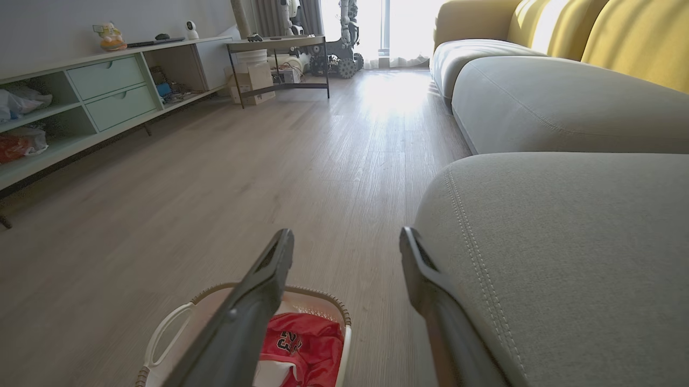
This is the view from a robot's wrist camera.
depth of the clothing located at <304, 344>
Measure in m.
0.439 m.
Depth estimate for pixel <49, 227>, please. Measure in m.
0.993 m.
Taking depth into account, what's the distance between the clothing located at <304, 344> and pixel <424, 97>? Measure in m.
2.091 m.
what is distance of pixel <172, 145> to the camera
Measure in m.
1.617 m.
Which is closest to the camera between pixel <424, 97> and pixel <632, 123>?
Pixel <632, 123>.
Check if pixel <161, 75> is closer to camera than pixel <197, 203>.
No.
